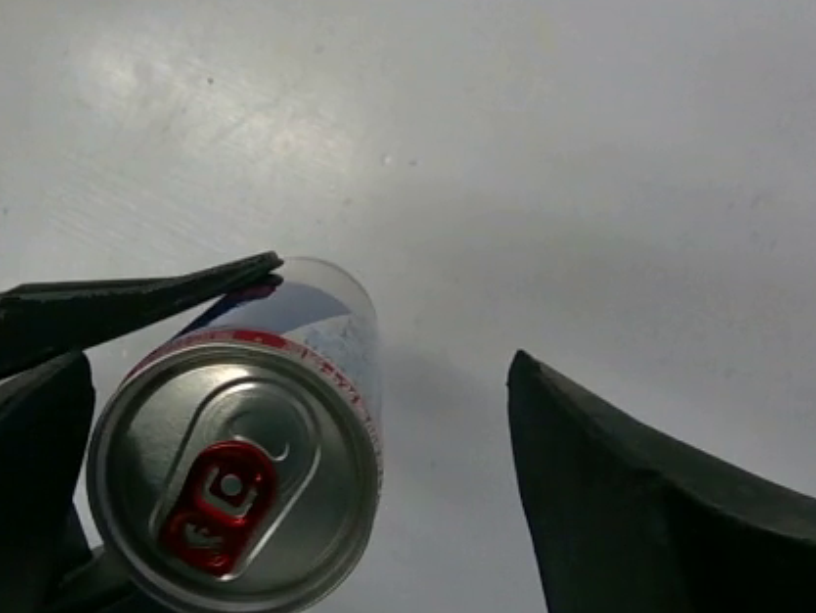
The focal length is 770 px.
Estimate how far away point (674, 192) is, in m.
0.404
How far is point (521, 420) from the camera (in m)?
0.140
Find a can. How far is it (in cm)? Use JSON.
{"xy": [235, 451], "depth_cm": 12.7}
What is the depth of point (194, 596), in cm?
13.3
